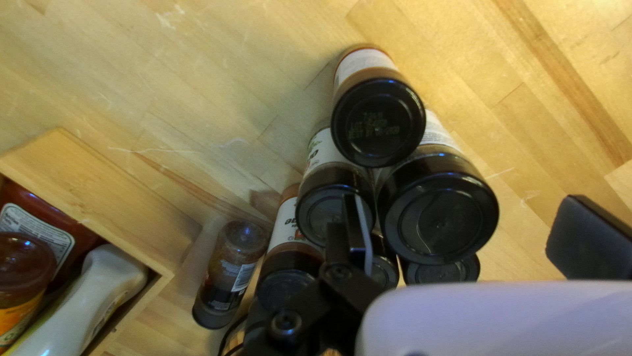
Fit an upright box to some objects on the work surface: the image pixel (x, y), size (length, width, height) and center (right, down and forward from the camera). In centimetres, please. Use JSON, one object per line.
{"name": "pepper grinder bottle", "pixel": [378, 119], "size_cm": [4.3, 4.1, 10.9], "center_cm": [3.1, -5.1, 20.7]}

